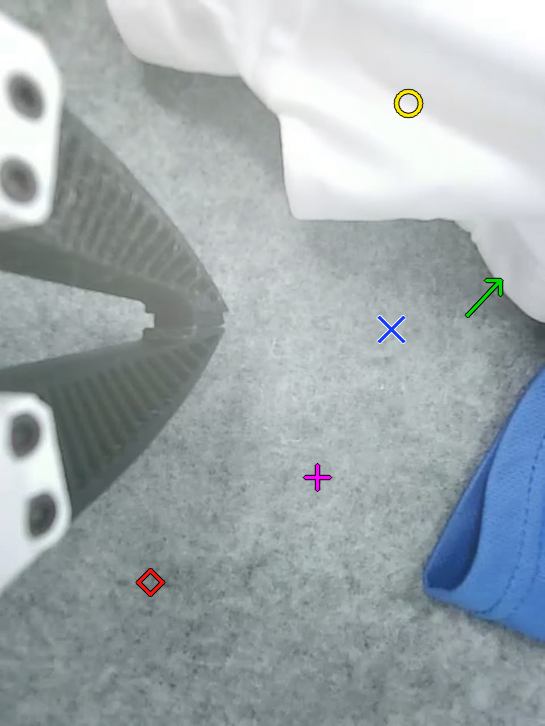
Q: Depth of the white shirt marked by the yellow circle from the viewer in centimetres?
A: 12 cm, roughly.
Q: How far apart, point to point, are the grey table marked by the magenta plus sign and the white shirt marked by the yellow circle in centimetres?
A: I get 10 cm.
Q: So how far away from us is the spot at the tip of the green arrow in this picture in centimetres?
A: The camera is 14 cm from the spot at the tip of the green arrow.
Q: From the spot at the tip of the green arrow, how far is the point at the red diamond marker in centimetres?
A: The distance is about 13 cm.
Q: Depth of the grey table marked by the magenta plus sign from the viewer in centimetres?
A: Roughly 14 cm from the viewpoint.
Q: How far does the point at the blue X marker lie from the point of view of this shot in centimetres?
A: It's roughly 15 cm from the lens.
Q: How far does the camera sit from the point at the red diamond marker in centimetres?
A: I'd say 14 cm.
